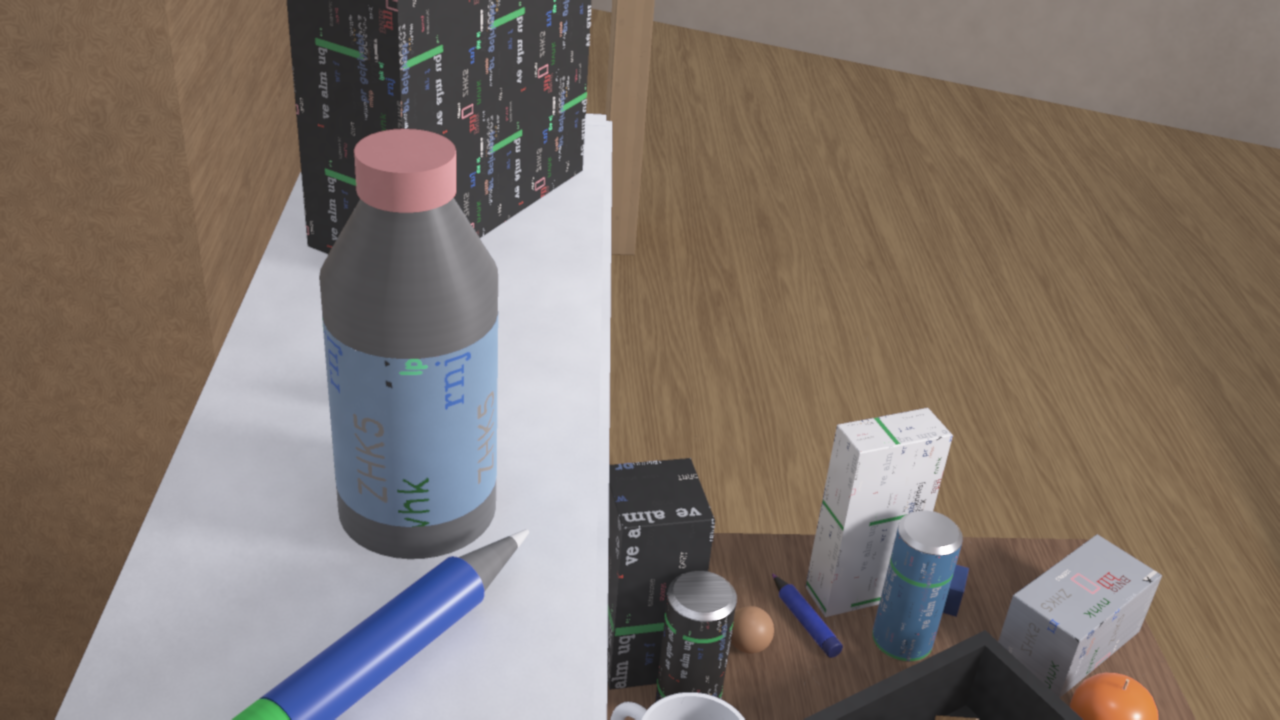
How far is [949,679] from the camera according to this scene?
104.4cm

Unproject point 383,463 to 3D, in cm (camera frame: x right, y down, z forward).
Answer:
(-8.4, 3.4, 42.3)

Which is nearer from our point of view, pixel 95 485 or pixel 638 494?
pixel 638 494

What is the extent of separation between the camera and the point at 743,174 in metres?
3.60

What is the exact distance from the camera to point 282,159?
1942mm

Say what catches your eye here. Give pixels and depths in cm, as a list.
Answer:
- box [872,503]: 109.8 cm

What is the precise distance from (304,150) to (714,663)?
1.878ft

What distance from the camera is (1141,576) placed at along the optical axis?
1.13 meters

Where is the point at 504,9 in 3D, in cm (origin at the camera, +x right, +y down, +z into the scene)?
(-6.1, -15.7, 58.2)

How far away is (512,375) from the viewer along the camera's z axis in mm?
540

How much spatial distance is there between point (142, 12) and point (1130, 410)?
219.3 centimetres

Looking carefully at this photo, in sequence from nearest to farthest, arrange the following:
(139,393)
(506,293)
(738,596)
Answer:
1. (506,293)
2. (738,596)
3. (139,393)

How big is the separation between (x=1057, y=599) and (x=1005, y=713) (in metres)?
0.12

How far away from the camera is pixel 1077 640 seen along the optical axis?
106.5 centimetres

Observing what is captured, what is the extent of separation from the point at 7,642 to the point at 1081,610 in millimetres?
1461

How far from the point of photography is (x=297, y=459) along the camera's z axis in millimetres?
486

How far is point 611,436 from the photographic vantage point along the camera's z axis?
2.59 m
